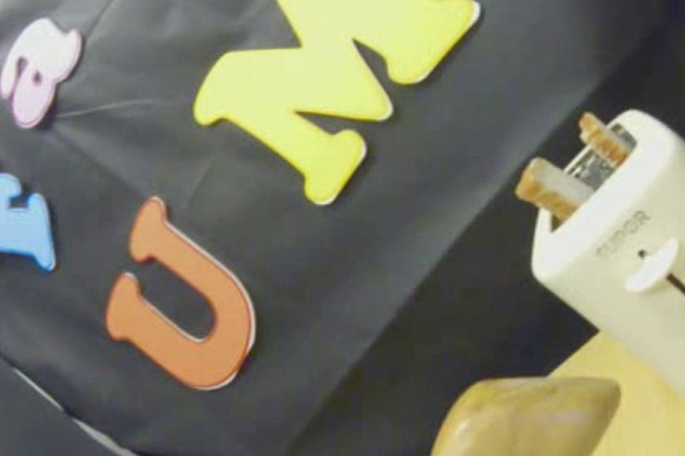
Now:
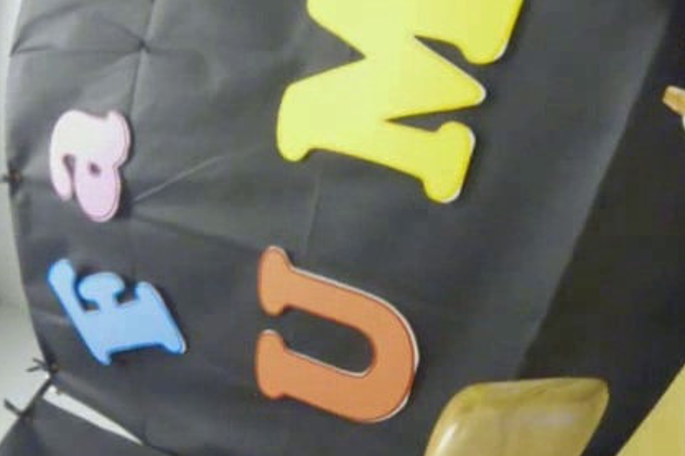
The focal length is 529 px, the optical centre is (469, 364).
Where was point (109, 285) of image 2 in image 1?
[8, 187]
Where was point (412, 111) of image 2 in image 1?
[320, 109]
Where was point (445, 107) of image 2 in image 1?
[350, 115]
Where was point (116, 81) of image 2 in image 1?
[91, 3]
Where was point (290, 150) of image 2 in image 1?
[202, 114]
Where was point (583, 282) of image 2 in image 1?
[414, 314]
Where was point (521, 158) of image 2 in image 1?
[401, 184]
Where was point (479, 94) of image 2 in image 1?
[386, 111]
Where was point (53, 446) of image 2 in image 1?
out of view
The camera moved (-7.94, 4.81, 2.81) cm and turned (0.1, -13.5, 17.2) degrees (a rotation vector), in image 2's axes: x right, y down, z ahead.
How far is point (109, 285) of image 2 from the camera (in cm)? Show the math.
In image 1: (8, 187)
Lens distortion: too large to triangulate
Depth by eye ≈ 87.2 cm
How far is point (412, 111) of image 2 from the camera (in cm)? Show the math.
In image 1: (320, 109)
Lens distortion: too large to triangulate
Depth by eye ≈ 60.9 cm
